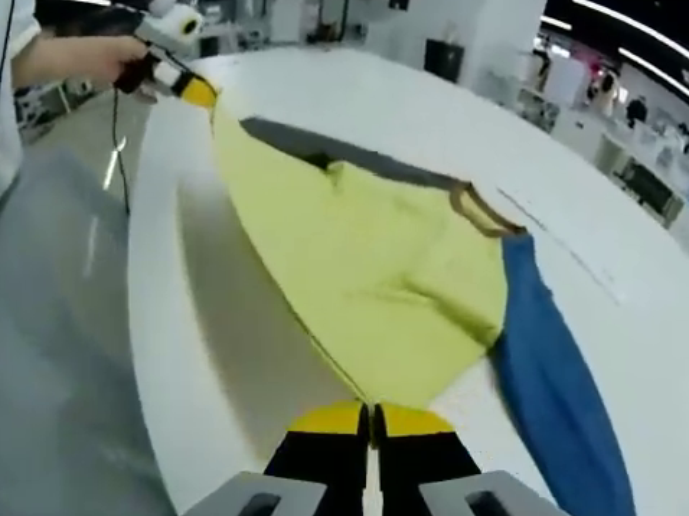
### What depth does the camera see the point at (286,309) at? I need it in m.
0.279 m

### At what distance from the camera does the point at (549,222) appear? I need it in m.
0.434 m

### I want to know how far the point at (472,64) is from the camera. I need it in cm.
222.5 cm

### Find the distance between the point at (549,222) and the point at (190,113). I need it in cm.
82.9 cm

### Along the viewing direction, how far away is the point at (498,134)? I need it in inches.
28.4 in

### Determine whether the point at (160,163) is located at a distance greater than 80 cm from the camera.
nope

